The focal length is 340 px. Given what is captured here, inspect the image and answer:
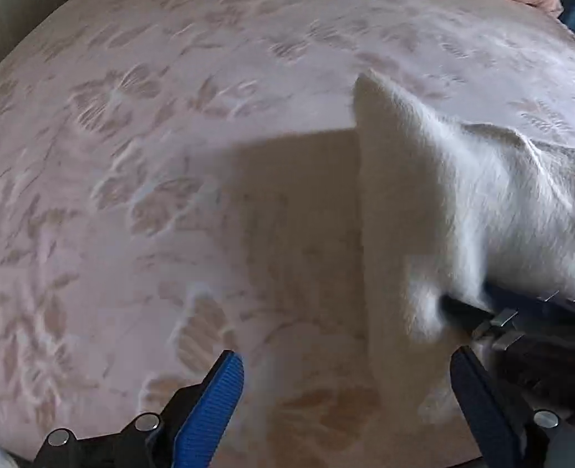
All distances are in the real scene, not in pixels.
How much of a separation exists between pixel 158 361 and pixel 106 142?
8.86 inches

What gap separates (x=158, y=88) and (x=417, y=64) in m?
0.350

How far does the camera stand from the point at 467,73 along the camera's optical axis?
0.434m

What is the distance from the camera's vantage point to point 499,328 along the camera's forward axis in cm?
15.1

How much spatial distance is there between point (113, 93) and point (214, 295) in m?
0.297

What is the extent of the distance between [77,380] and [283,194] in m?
0.209

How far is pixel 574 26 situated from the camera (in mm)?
1135

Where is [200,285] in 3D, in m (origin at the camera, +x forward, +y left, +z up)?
(0.228, 0.060, -0.034)

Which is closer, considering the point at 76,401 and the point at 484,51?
the point at 76,401

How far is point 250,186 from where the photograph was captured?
0.912 ft

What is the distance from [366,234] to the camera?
0.231 metres

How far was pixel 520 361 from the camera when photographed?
11.8cm

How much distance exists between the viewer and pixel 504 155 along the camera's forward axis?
23.4 centimetres

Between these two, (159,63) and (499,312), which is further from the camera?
(159,63)

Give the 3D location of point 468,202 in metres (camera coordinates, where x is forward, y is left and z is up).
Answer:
(0.203, -0.118, 0.023)

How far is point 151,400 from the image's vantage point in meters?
0.183

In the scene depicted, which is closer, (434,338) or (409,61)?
(434,338)

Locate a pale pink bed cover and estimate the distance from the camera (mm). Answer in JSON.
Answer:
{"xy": [123, 176], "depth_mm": 278}
